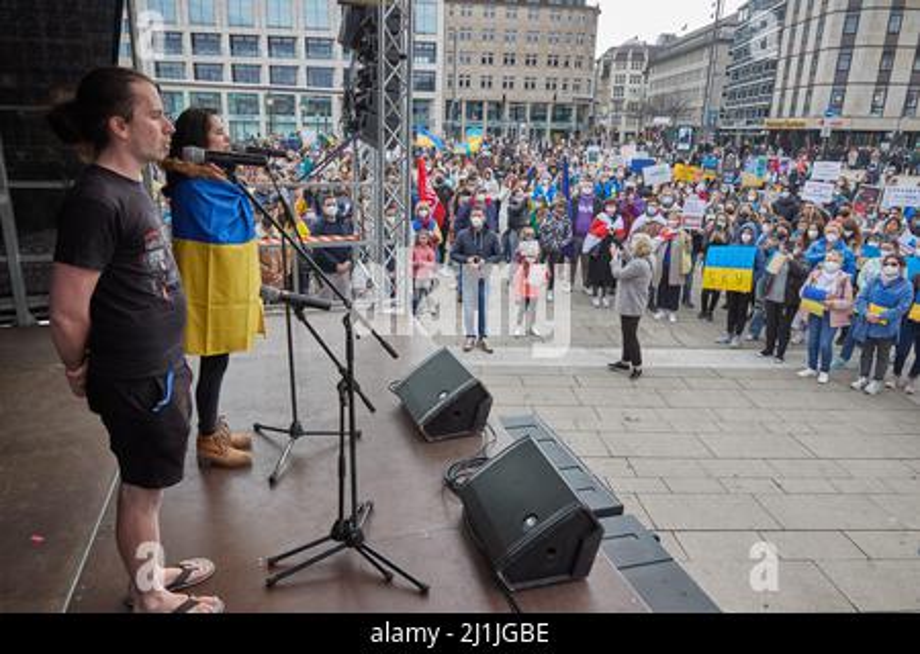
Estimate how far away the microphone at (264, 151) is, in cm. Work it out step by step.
Edge pixels: (245, 147), (289, 156)
Physical span parallel to the image plane ≈ 21.6 cm
Span in the image = √((289 − 245)² + (156 − 147)²) = 45 px
Focal length ≈ 600 px
Depth = focal length × physical span / span in the image = 600 × 21.6 / 45 = 288.0 cm
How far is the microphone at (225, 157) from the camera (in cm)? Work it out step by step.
Edge pixels: (181, 154), (268, 161)
Physical span parallel to the image plane ≈ 36.3 cm
Span in the image = √((268 − 181)² + (161 − 154)²) = 87 px
Depth = focal length × physical span / span in the image = 600 × 36.3 / 87 = 250.3 cm
